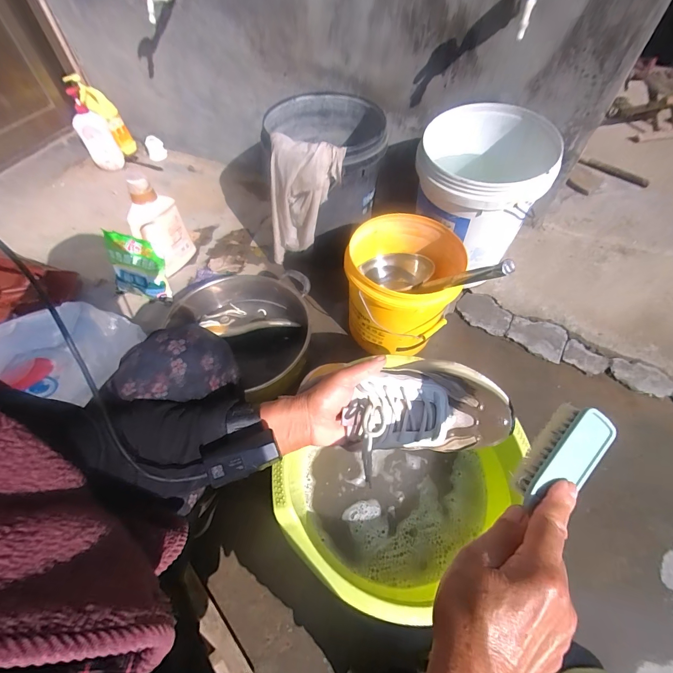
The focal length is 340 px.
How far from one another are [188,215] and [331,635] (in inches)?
49.83

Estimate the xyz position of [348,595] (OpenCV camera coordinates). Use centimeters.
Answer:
(1.6, 35.0, 45.2)

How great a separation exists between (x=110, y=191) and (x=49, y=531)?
4.673 ft

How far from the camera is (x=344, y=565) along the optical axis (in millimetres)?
563

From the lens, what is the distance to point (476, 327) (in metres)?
0.951

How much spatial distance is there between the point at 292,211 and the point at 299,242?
97 millimetres

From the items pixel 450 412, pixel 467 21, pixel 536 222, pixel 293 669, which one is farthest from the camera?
pixel 536 222

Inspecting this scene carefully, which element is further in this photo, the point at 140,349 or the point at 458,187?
the point at 458,187

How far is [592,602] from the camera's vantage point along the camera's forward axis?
60.7 cm

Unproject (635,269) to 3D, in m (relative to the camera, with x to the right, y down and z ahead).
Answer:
(0.912, -0.203, 1.007)

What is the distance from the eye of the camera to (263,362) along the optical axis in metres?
0.835

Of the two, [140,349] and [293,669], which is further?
[293,669]

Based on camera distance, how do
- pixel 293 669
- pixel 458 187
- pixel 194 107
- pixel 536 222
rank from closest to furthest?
pixel 293 669
pixel 458 187
pixel 536 222
pixel 194 107

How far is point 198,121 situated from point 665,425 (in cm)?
176.1

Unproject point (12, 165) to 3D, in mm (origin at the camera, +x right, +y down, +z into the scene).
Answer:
(-1171, -617, 1248)

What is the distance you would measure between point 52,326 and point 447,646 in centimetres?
103.3

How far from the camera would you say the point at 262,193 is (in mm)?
1260

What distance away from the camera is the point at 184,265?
1064 millimetres

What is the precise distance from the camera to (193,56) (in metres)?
1.134

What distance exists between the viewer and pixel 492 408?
39.0 centimetres

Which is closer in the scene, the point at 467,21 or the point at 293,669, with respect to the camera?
the point at 293,669

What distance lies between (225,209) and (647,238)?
1.425m

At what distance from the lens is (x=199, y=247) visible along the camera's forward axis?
44.23 inches
